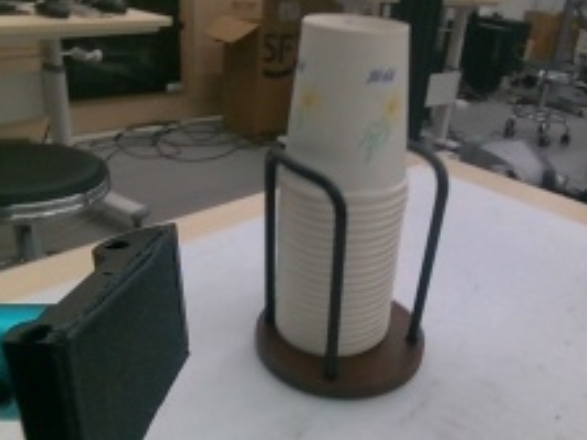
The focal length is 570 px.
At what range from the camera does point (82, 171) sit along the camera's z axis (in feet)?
3.808

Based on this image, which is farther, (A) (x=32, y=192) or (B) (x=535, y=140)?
(B) (x=535, y=140)

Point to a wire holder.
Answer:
[341, 362]

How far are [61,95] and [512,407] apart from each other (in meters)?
1.820

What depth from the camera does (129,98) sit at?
271.6 cm

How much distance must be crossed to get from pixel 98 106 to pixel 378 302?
99.65 inches

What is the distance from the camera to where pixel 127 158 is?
241.3 centimetres

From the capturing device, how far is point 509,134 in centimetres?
314.8

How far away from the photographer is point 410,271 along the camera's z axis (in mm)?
459

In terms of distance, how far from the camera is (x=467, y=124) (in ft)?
10.766

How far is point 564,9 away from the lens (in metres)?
4.251

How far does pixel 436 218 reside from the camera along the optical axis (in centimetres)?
31.5

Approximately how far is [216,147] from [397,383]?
2354 millimetres

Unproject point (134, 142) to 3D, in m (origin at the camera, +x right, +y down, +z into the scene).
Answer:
(-0.683, -0.334, 2.593)

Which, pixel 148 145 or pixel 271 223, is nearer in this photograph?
pixel 271 223

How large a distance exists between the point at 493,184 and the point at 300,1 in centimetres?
206.0

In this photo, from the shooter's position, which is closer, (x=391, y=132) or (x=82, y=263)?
(x=391, y=132)

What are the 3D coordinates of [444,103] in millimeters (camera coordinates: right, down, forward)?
(745, -571, 2766)
